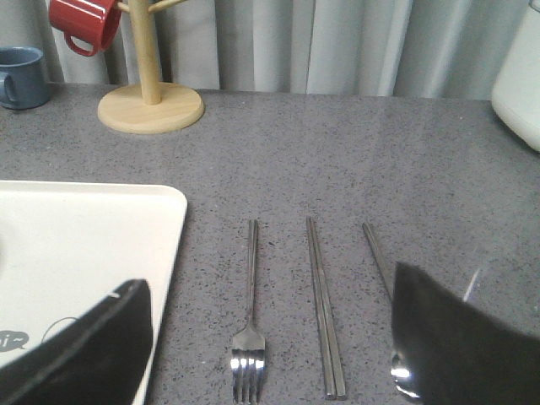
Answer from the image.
> The fork at 248,342, left or right of the fingertips, and how much? Give it in mm.
18 mm left.
> how far ahead along the gripper direction is the fork at 248,342
Give it in mm.
150 mm.
> For alignment with the fork at 248,342, how much vertical motion in the tool frame does the gripper need? Give it in mm.
139 mm down.
